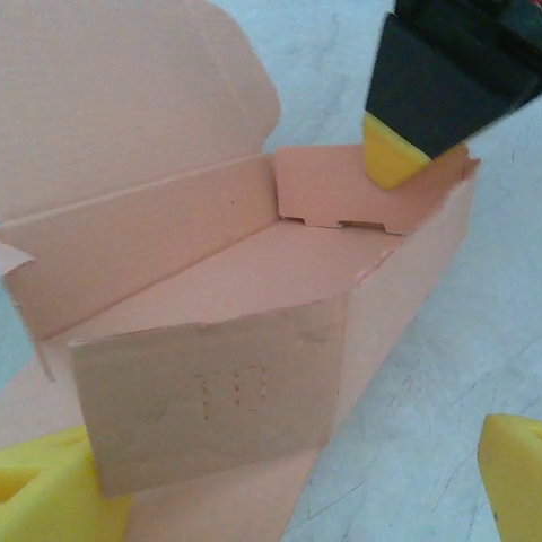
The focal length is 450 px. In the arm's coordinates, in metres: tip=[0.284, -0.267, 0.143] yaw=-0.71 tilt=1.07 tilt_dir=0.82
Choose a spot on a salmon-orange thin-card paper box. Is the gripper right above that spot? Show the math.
Salmon-orange thin-card paper box: at (219, 328)
Spot straight below the gripper: (308, 440)
Error right in the image ≈ -0.017 m
Error up in the image ≈ 0.009 m
Image right, in the arm's axes = (cos(yaw), sin(yaw)) = (cos(-0.71), sin(-0.71)) = (0.758, -0.652)
Image up, in the arm's axes = (-sin(yaw), cos(yaw)) = (0.652, 0.758)
Move = error right · image right + error up · image up = -0.017 · (0.758, -0.652) + 0.009 · (0.652, 0.758) = (-0.007, 0.018) m
Target = tip + move = (0.284, -0.267) + (-0.007, 0.018) = (0.277, -0.249) m
Distance to move = √((-0.007)² + 0.018²) = 0.019 m
Lined up (within 0.02 m)? 0.019 < 0.02, so yes
